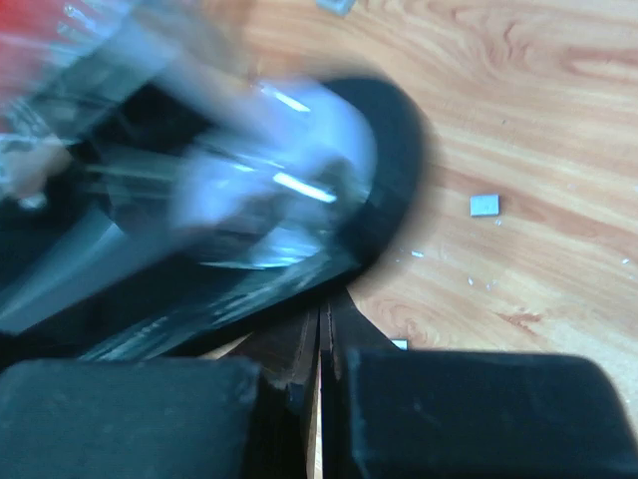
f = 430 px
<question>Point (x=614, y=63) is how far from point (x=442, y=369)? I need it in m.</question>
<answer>The distance is about 0.293 m.</answer>
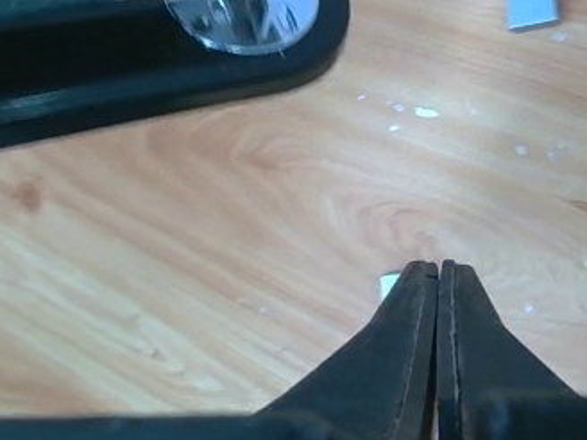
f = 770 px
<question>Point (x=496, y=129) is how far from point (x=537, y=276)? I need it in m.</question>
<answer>The distance is about 0.053 m.</answer>
